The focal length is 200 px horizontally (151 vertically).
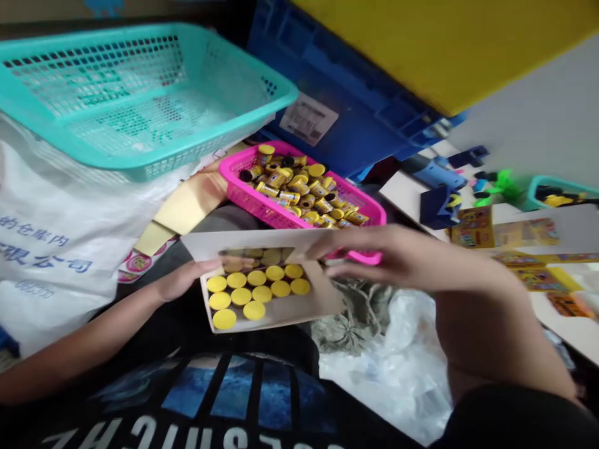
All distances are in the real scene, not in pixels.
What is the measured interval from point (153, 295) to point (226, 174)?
0.25 m

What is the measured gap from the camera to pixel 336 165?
53.5 centimetres

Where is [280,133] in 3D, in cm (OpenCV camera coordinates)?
(-5.1, -29.6, 48.8)

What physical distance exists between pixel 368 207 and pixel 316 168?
187mm

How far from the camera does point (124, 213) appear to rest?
8.59 inches

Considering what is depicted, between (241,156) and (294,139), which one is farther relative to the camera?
(294,139)

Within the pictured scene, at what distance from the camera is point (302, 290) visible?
322 millimetres

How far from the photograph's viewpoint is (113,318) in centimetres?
18.9

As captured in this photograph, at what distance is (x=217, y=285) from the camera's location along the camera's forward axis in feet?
0.94

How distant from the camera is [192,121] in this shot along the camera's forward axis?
12.60 inches

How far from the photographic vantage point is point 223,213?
36.3 centimetres

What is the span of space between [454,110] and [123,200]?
47.6 cm

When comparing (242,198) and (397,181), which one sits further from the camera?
(397,181)

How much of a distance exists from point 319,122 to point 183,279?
464mm

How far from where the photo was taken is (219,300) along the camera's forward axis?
0.27 metres

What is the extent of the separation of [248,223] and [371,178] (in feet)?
2.74

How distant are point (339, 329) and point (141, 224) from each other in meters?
0.61

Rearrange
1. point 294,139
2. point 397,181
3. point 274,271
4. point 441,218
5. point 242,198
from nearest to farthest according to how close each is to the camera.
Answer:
point 274,271, point 242,198, point 294,139, point 441,218, point 397,181

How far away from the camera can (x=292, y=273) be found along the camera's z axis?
333 millimetres

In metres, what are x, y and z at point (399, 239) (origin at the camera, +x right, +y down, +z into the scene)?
(0.073, 0.015, 0.170)

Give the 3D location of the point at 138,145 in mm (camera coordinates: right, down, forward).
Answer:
(-246, -163, 257)

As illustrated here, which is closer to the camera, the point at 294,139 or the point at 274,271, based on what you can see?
the point at 274,271

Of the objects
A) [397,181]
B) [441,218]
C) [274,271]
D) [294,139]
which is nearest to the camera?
[274,271]
